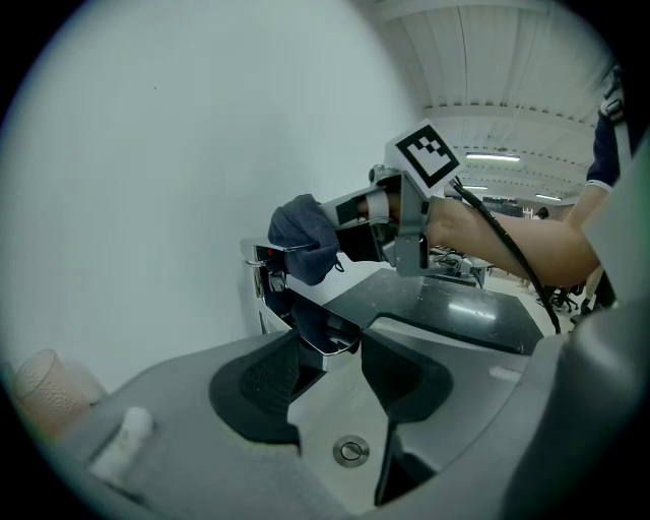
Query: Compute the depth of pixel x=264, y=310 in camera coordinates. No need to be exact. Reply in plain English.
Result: I'd estimate 6 inches.
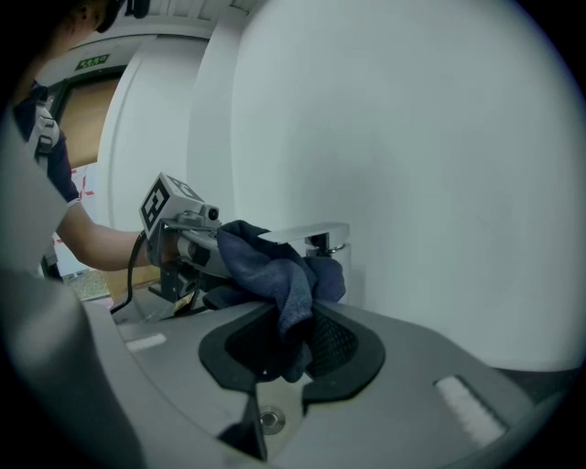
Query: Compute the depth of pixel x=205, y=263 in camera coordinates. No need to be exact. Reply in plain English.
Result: I'd estimate 5 inches.
